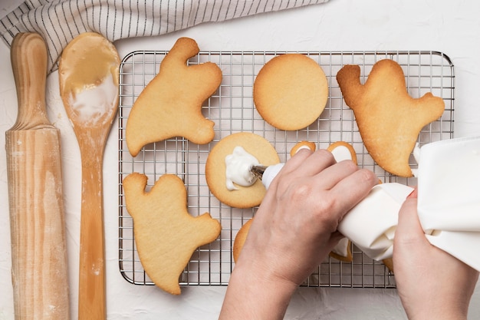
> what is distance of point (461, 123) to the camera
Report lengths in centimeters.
76.9 cm
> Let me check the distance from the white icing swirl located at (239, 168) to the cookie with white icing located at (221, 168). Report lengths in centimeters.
2.1 cm
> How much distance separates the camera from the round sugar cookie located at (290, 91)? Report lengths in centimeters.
74.3 cm
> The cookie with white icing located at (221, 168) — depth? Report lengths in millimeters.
742 mm
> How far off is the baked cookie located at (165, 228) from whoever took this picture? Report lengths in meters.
0.741 m
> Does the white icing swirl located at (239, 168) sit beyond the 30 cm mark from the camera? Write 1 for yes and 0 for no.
1
